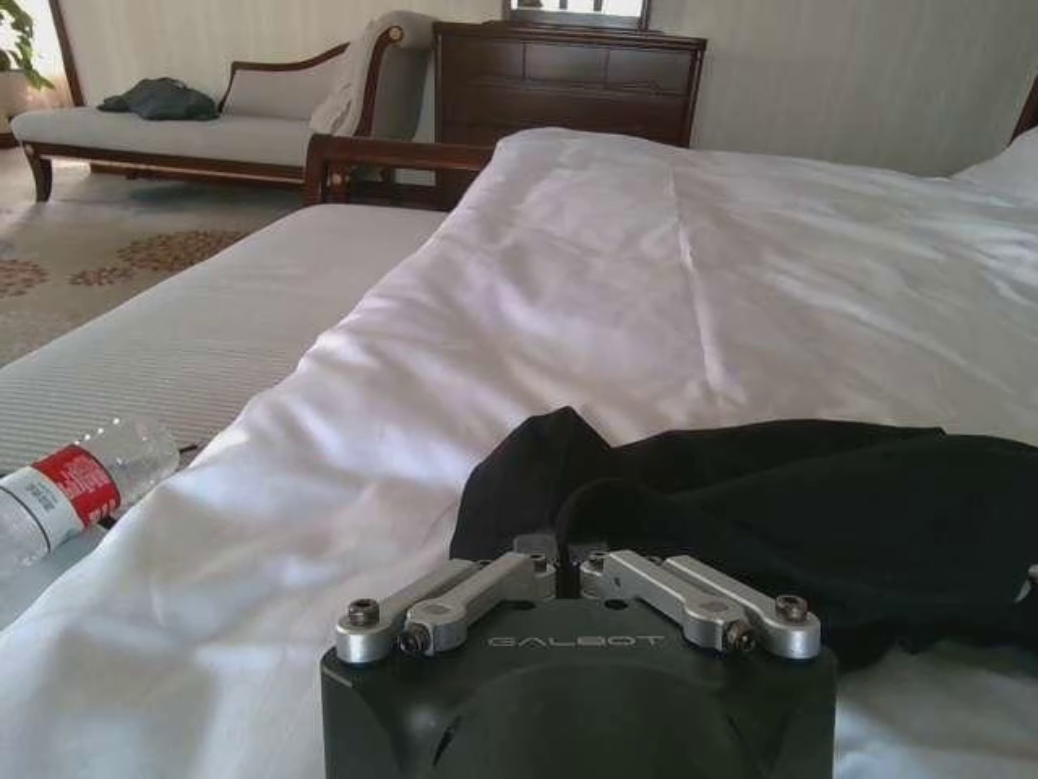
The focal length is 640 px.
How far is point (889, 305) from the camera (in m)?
0.588
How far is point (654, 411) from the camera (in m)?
0.389
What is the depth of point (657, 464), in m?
0.303
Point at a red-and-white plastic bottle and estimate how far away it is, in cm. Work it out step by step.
Location: (52, 499)
Endpoints: (57, 453), (94, 523)
Apparent size = sqrt((94 - 57)^2 + (523 - 453)^2) = 79 px
Real size: about 6.1 cm
Distance = focal length * real size / apparent size = 640 * 6.1 / 79 = 49.4 cm
